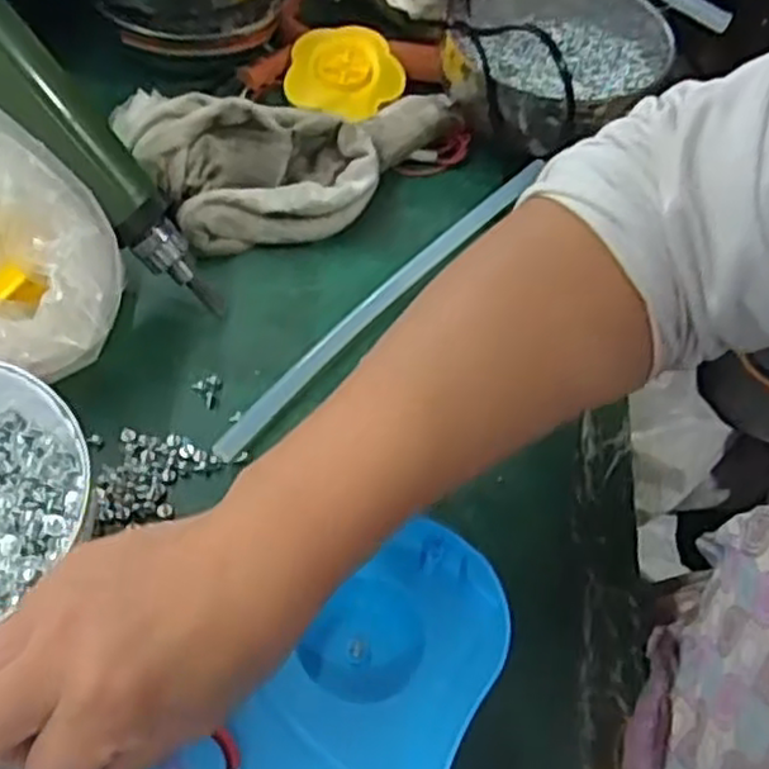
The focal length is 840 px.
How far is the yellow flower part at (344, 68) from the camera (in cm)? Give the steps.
Opposite edges: (284, 76), (406, 76)
Physical span ≈ 8.3 cm
Apparent span = 406 - 284 = 122 px
Depth = focal length × physical span / apparent span = 840 × 8.3 / 122 = 57.1 cm
